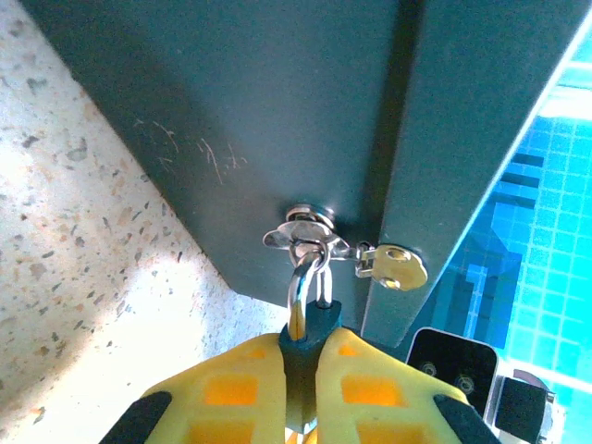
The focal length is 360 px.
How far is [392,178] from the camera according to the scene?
0.202ft

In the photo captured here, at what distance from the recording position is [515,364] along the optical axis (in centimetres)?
62.1

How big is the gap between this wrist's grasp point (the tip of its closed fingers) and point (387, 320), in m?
0.041

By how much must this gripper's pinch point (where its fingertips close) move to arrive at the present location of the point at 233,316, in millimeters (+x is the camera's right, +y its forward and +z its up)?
(-32, 82, -12)

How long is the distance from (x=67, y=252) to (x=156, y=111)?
1.40 inches

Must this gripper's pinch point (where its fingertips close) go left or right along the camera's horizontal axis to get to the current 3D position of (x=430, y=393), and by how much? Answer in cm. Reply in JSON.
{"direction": "right", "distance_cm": 2.2}

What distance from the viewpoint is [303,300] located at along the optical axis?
80mm

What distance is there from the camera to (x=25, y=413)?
7.5cm

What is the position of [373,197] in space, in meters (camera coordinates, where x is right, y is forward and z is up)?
(0.015, 0.071, 0.005)

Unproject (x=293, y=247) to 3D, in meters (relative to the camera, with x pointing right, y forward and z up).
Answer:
(-0.001, 0.088, -0.006)

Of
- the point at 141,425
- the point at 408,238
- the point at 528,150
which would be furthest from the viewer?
the point at 528,150

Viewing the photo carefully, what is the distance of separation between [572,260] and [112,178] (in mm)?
776

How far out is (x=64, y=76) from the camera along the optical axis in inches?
2.58

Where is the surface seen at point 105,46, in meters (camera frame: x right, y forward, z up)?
(-0.031, 0.059, 0.029)

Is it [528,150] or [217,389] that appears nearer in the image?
[217,389]

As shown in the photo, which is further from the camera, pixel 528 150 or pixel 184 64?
pixel 528 150

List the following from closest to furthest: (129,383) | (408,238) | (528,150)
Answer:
1. (408,238)
2. (129,383)
3. (528,150)

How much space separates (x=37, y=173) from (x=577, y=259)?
31.36 inches

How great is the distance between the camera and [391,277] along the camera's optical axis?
88mm

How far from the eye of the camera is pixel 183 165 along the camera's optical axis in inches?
3.27

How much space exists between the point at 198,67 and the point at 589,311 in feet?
2.567

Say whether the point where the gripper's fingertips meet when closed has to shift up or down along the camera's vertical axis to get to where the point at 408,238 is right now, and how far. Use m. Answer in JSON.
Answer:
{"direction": "up", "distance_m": 0.031}

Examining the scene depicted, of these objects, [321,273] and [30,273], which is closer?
[30,273]

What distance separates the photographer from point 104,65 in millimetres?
63

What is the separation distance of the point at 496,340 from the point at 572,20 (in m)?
0.724

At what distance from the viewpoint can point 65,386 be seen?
0.084 meters

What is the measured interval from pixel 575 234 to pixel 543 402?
63.1 cm
